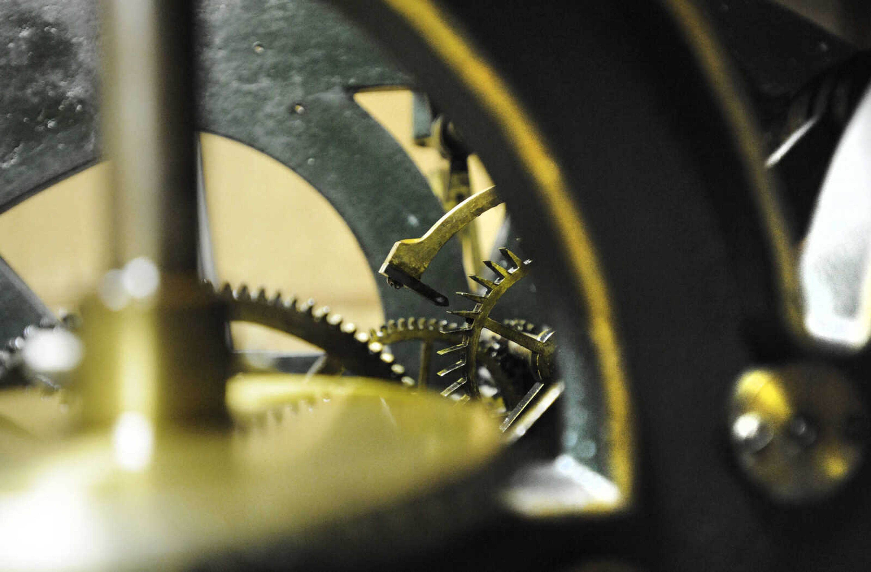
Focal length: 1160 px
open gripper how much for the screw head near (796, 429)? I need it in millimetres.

22 millimeters.

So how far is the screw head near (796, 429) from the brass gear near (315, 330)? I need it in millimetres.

280 millimeters.

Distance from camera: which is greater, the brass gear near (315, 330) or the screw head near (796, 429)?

The brass gear.

